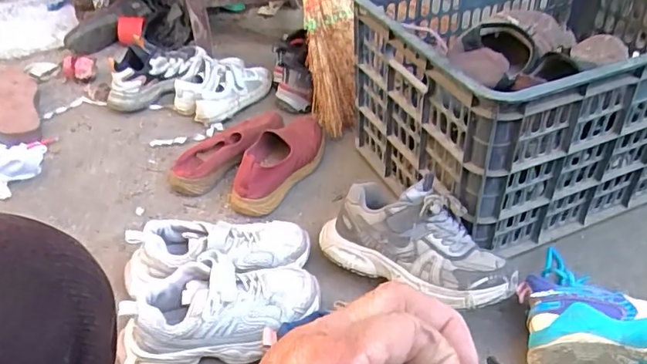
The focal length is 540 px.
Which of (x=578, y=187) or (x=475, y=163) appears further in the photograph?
(x=578, y=187)

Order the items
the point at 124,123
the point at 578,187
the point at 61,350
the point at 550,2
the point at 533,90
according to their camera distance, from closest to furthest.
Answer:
1. the point at 61,350
2. the point at 533,90
3. the point at 578,187
4. the point at 550,2
5. the point at 124,123

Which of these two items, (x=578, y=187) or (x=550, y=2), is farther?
(x=550, y=2)

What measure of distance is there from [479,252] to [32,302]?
50.1 centimetres

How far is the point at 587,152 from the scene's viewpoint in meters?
0.673

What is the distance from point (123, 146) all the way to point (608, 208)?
0.823 m

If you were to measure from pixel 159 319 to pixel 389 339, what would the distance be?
0.456 meters

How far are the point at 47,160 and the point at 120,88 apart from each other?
0.198 meters

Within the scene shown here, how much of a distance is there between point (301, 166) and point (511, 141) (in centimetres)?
37.3

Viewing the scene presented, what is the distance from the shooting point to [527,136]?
605 millimetres

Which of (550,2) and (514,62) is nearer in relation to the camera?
(514,62)

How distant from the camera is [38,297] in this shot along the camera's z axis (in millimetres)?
276

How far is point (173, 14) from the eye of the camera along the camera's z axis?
1312 millimetres

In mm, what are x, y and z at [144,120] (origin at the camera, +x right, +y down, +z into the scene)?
(-349, -120, 1056)

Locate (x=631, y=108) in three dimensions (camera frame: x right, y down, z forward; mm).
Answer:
(363, -87, 639)

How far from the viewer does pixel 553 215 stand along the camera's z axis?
732mm

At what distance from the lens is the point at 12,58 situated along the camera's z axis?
1301mm

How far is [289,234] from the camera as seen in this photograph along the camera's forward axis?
0.717 meters

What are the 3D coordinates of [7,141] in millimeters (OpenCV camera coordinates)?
(-576, -74, 986)

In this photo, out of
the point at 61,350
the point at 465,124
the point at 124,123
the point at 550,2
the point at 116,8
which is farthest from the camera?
the point at 116,8

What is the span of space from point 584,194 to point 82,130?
0.882 metres

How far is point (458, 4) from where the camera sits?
0.875m

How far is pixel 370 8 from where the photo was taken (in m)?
0.752
